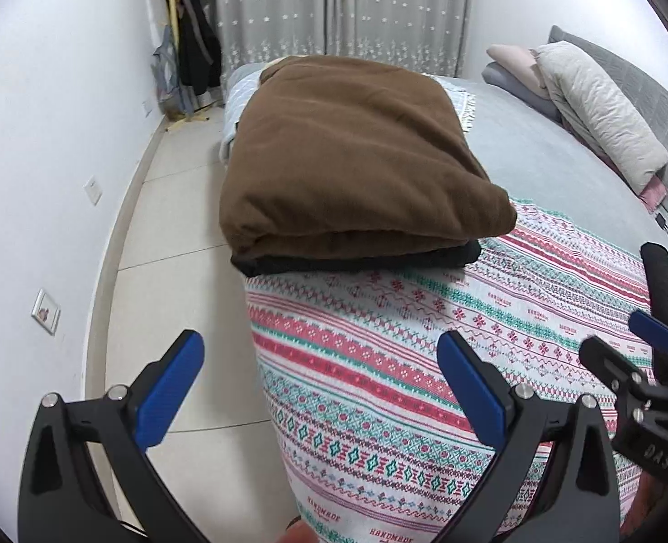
Out of the spot at (412, 433) and the spot at (451, 345), closest to the camera is the spot at (451, 345).
The spot at (127, 339) sits 56.1 centimeters from the camera.
The distance between the lens and the spot at (526, 294) is 29.7 centimeters.
